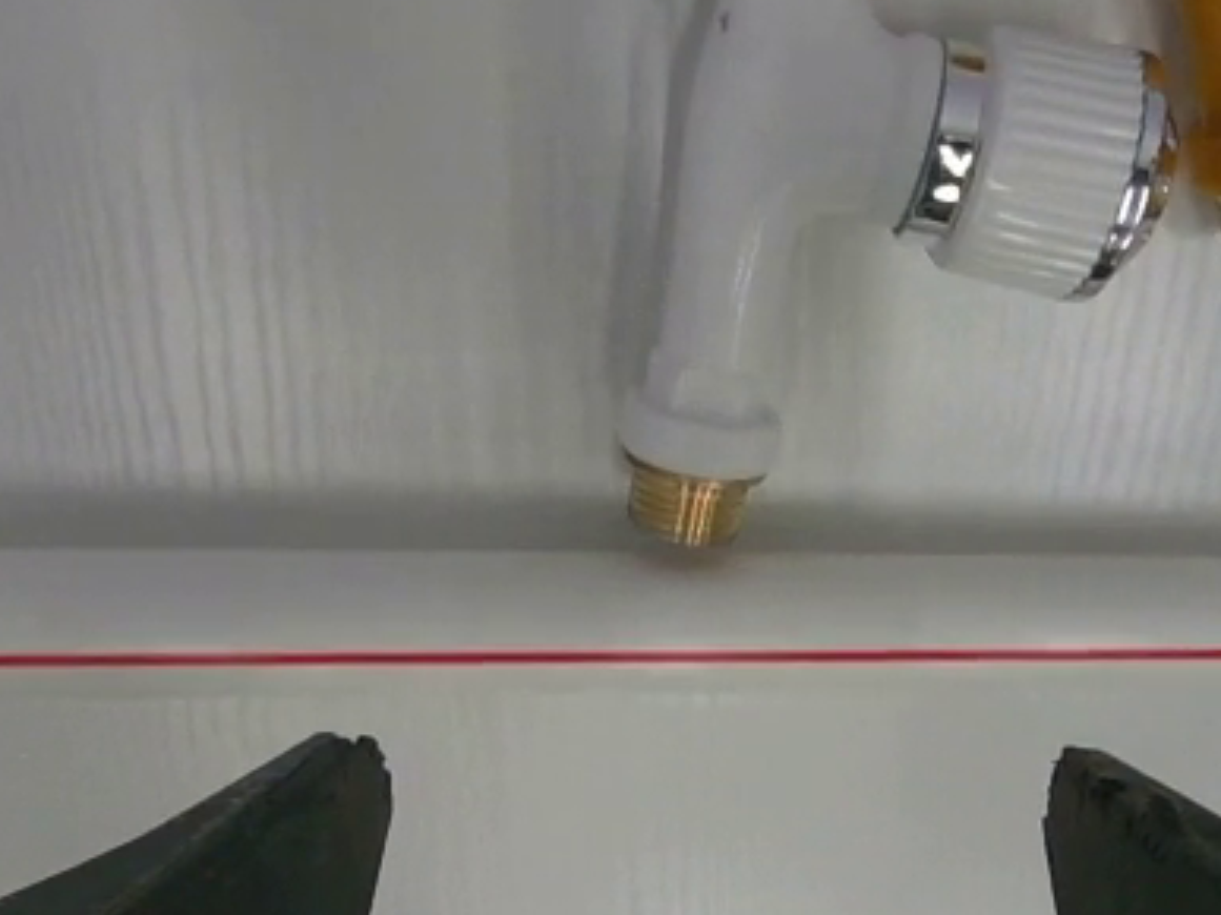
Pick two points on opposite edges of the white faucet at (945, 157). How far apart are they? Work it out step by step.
Physical size ≈ 7.4 cm
Opposite edges: (675, 191), (1173, 130)
Apparent size = √((1173 − 675)² + (191 − 130)²) = 502 px
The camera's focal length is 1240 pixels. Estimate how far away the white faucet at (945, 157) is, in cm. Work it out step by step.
Distance from the camera = focal length × physical size / apparent size = 1240 × 7.4 / 502 = 18.3 cm
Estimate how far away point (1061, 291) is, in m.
0.194
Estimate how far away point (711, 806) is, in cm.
26.0
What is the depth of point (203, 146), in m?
0.193
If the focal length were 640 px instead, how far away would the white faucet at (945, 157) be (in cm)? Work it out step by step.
Distance from the camera = focal length × physical size / apparent size = 640 × 7.4 / 502 = 9.4 cm
